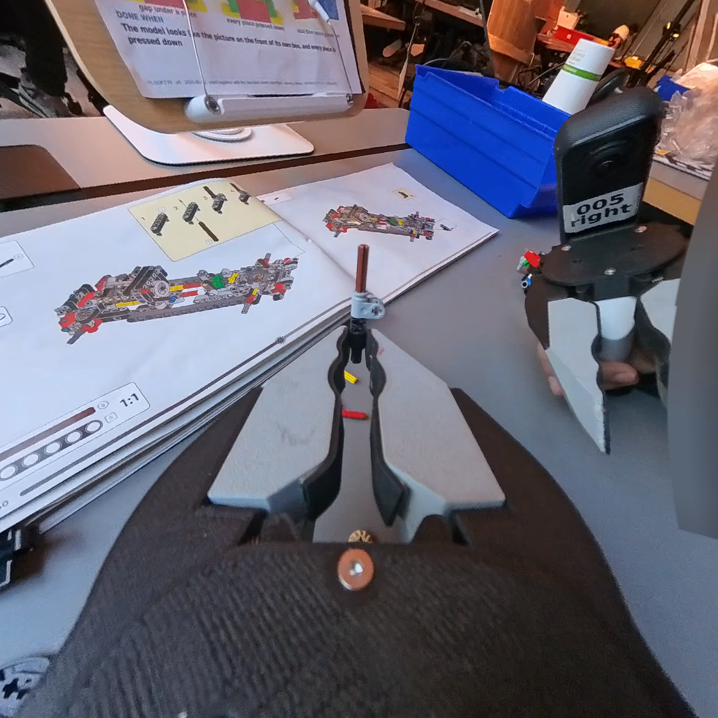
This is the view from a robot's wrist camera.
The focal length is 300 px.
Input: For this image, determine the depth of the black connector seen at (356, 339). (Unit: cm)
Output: 13.5 cm
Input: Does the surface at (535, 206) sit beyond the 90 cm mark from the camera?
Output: No
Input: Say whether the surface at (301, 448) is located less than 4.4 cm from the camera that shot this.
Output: No
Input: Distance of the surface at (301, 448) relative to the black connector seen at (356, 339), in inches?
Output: 2.7 in
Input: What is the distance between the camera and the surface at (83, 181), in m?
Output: 0.283 m
